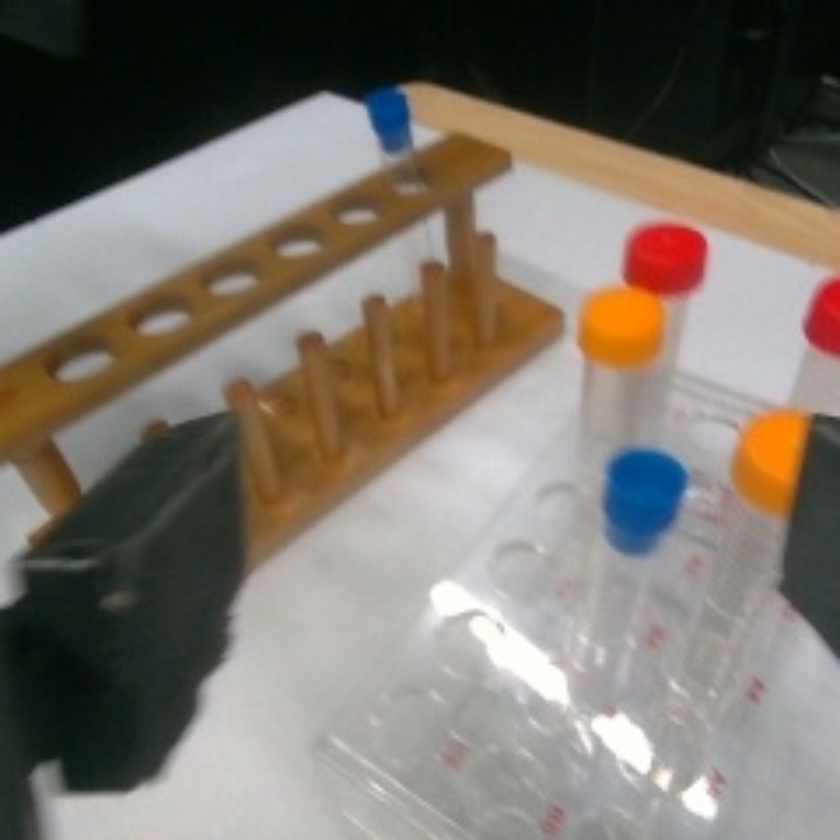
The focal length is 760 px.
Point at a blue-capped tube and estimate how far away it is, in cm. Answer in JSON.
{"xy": [642, 491], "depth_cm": 15.3}
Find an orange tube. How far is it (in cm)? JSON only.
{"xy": [768, 460], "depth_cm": 15.1}
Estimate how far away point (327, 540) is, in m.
0.29
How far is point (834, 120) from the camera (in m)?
1.86
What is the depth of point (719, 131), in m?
1.59
